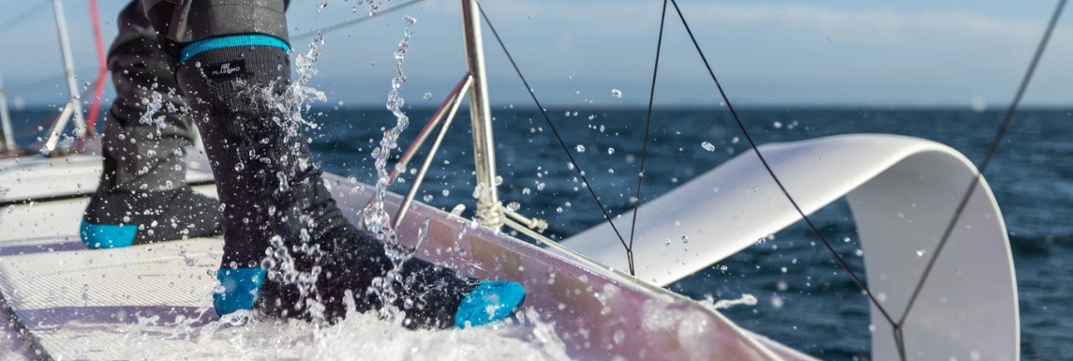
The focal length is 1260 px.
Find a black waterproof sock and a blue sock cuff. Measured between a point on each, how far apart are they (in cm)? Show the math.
Black waterproof sock: at (294, 202), depth ≈ 121.8 cm
Blue sock cuff: at (230, 43), depth ≈ 120.2 cm
Difference across the image ≈ 16.3 cm
Depth difference = 121.8 - 120.2 = 1.6 cm
Straight-line distance = √(difference across the image² + depth difference²) = √(16.3² + 1.6²) = 16.4 cm
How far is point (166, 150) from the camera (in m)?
1.764
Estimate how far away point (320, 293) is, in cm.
121.7
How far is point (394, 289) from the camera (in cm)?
119.9
